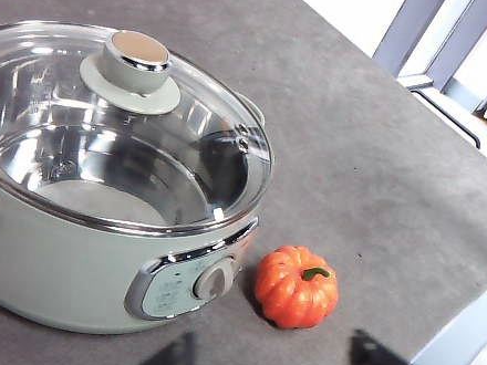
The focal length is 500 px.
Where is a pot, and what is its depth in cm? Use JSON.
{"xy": [78, 247], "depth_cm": 31.4}
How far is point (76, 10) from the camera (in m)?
0.737
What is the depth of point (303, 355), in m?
0.474
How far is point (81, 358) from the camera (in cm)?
39.3
